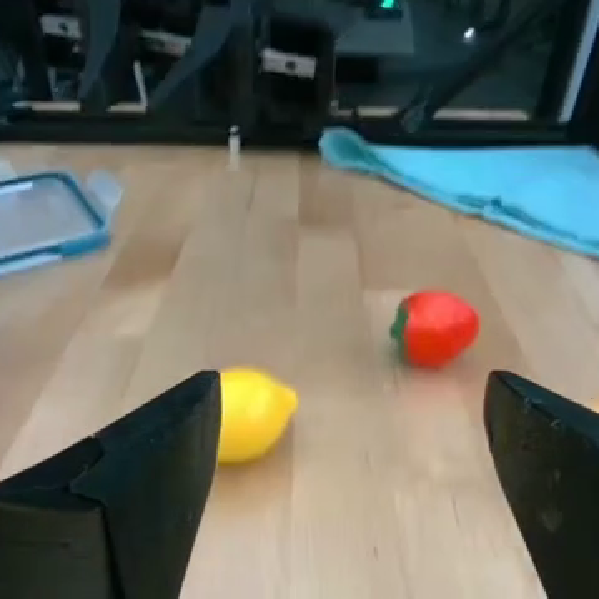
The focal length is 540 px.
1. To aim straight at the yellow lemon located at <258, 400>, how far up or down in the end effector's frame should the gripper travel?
down: 2.7in
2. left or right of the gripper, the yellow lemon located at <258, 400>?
left
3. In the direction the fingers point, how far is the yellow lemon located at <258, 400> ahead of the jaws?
4.7in
